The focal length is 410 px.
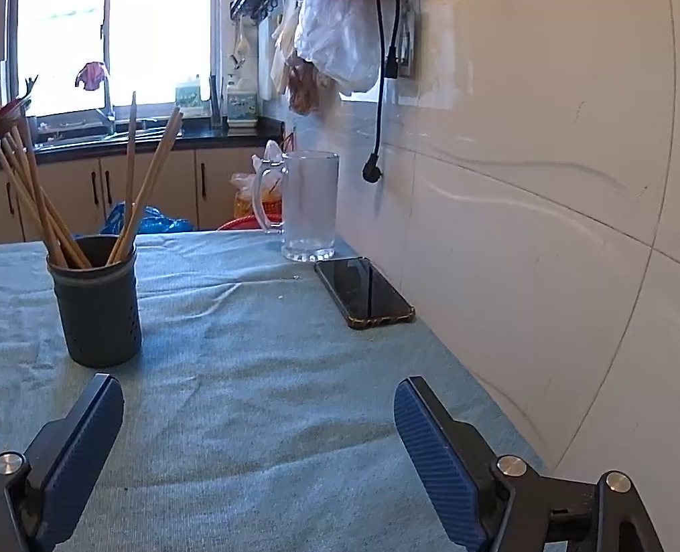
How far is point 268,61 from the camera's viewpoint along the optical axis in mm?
1525

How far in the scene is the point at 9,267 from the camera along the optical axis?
1.523ft

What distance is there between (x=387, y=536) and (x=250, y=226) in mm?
932

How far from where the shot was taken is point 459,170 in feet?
1.870

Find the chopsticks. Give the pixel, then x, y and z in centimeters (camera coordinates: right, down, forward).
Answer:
[44, 200], at (-24.6, -6.5, 27.8)

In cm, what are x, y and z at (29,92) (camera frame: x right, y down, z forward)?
(-136.8, -85.5, 133.2)

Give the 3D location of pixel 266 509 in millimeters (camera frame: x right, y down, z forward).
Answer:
(-39, 144, 221)

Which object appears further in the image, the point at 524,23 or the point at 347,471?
the point at 524,23

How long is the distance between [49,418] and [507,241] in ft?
1.720

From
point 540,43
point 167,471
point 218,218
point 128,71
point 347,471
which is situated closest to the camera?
point 167,471

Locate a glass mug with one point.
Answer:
(307, 206)

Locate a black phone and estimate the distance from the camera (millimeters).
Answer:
[364,292], 492 millimeters

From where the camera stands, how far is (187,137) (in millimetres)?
1433

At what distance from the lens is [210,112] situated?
1.847 metres

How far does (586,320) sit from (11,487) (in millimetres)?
463

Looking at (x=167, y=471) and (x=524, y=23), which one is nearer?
(x=167, y=471)

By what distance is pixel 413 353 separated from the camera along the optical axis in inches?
15.84

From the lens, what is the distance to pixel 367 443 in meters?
0.285

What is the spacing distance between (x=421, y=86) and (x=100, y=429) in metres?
0.672

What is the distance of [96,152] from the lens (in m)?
1.276
